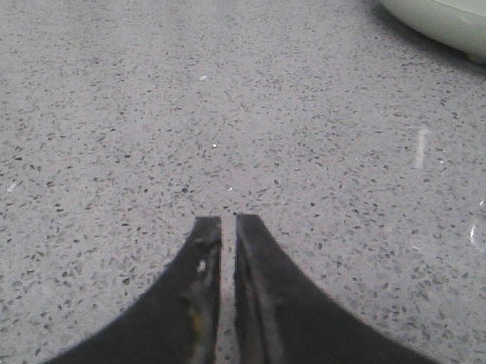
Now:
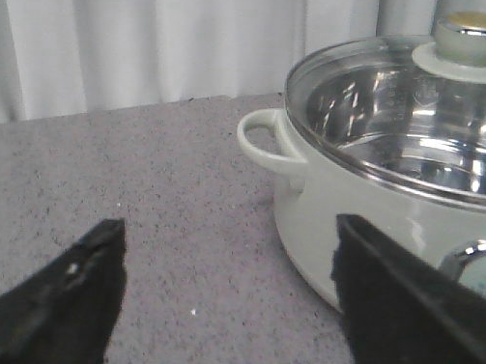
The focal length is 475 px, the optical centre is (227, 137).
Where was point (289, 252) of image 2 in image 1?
out of view
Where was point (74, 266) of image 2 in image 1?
on the gripper
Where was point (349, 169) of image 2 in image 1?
out of view
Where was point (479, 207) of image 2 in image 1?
out of view
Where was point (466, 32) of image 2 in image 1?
out of view
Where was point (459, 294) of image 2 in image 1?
on the gripper
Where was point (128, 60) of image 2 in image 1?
out of view
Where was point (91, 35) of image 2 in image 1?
out of view
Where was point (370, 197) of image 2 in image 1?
out of view
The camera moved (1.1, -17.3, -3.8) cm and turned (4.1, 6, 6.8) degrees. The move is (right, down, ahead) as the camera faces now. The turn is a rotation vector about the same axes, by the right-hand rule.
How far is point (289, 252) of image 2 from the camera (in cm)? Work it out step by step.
Match in image 1: out of view, so can't triangulate
Estimated depth: about 35.6 cm
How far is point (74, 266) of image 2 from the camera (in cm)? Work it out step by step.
Match in image 1: it moves with the camera, so can't triangulate
Estimated depth: about 8.6 cm
